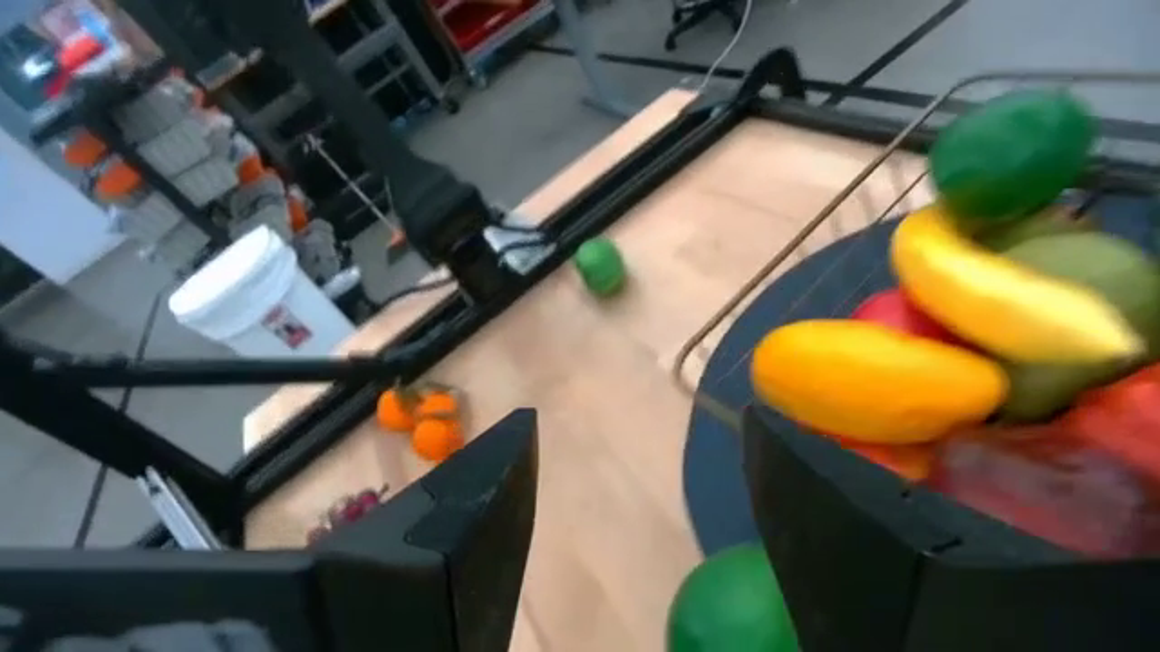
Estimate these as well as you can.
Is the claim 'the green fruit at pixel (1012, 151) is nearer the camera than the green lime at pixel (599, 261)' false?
No
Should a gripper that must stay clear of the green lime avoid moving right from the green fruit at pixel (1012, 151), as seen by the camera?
No
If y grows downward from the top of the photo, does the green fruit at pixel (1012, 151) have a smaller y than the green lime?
Yes
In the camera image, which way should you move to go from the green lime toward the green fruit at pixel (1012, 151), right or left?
Right
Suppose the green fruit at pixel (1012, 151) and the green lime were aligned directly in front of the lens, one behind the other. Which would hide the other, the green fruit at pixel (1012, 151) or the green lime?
The green fruit
